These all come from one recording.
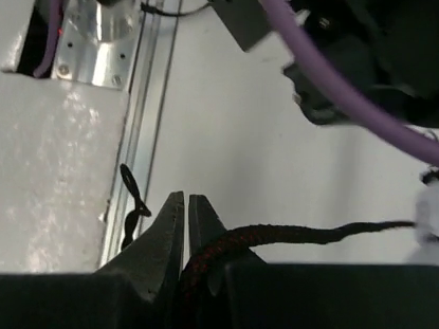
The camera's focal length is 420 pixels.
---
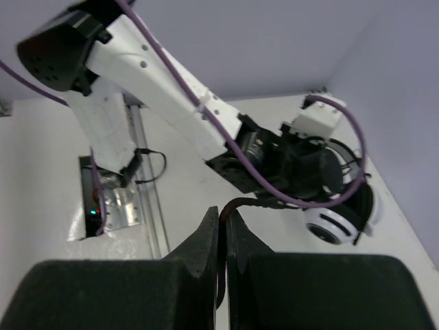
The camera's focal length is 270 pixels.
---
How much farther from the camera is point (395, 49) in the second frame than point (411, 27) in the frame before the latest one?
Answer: 59.9 cm
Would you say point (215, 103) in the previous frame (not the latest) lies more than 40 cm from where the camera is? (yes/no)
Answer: yes
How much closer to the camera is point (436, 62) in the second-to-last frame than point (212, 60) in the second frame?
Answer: 62.9 cm
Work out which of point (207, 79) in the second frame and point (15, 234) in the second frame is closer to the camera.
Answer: point (15, 234) in the second frame
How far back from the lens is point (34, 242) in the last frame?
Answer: 55.8 cm
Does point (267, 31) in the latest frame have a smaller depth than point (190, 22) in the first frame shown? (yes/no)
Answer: no
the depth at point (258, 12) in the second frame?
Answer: 67.3 cm
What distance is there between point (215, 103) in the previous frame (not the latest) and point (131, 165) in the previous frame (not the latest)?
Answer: 12.4 cm
